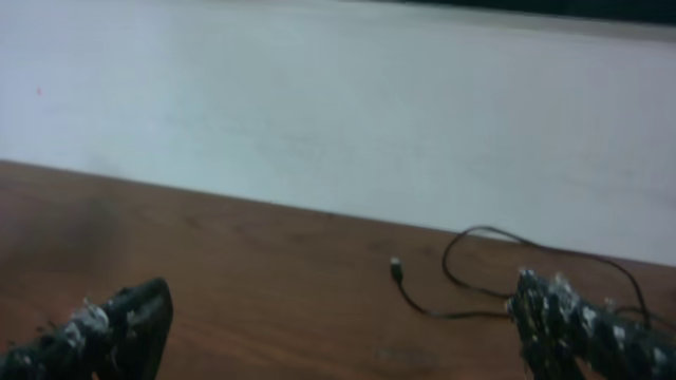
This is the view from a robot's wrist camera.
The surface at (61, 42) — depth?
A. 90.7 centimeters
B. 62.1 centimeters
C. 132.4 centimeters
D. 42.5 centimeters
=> B.
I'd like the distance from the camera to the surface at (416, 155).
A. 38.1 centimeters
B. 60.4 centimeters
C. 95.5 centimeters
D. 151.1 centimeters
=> B.
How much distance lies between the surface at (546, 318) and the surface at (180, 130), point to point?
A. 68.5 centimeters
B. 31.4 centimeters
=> A.
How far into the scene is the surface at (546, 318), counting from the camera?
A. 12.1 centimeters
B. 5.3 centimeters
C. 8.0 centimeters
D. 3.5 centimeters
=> C.
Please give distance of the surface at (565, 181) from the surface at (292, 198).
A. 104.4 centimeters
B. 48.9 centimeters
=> B.
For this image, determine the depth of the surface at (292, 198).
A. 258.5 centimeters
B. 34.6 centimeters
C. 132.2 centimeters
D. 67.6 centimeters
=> D.
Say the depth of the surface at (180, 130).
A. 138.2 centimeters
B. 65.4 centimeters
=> B.
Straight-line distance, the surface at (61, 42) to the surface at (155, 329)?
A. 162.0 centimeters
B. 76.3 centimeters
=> B.
